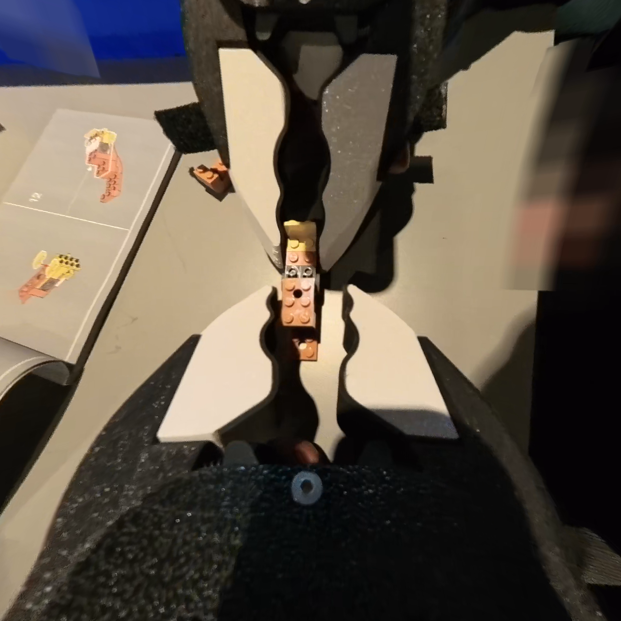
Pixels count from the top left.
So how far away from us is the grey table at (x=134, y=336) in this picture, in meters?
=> The grey table at (x=134, y=336) sits about 0.162 m away.
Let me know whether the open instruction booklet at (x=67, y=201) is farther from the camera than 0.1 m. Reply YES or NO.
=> YES
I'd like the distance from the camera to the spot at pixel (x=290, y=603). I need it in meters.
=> Around 0.037 m.
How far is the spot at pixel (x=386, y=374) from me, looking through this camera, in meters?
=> Looks like 0.078 m.
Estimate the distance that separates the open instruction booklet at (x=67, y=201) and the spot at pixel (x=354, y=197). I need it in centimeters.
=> Around 21.4 cm.
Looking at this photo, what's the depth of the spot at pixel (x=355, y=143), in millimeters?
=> Estimated at 108 mm.
